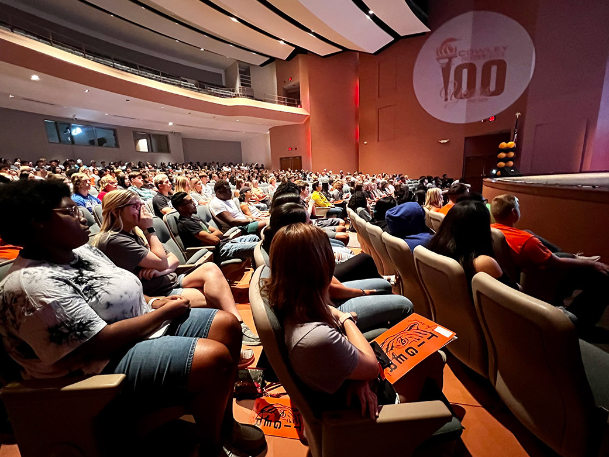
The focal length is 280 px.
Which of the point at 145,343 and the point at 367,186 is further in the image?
the point at 367,186

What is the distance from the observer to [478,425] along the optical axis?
1.39 meters

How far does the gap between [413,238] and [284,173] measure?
445 inches

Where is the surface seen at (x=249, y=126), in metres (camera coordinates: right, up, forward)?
(-3.23, 5.92, 16.51)

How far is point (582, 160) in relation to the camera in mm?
9739

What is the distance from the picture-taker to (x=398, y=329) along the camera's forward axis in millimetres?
1218

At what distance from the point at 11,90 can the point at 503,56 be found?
16.5 meters

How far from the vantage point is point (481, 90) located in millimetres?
11131

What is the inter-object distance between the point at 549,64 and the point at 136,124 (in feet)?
56.3

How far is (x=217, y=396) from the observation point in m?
1.06

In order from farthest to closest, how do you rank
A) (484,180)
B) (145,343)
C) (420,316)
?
(484,180)
(420,316)
(145,343)

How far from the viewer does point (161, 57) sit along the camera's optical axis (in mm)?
15478

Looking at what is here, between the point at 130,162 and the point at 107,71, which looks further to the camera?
the point at 130,162

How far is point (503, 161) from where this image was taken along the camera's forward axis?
412 inches

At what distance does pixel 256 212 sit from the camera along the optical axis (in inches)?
182

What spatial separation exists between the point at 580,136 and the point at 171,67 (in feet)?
61.5

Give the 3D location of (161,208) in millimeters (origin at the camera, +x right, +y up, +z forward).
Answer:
(-1652, 234, 3214)

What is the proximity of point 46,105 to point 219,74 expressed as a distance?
10.4 metres

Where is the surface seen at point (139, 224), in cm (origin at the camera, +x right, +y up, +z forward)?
(-103, 2, 174)

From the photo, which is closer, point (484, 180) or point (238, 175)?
point (484, 180)

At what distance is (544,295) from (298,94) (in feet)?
57.9

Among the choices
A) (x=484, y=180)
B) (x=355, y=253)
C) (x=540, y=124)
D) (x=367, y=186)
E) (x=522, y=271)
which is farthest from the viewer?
(x=540, y=124)

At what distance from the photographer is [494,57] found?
1064 centimetres
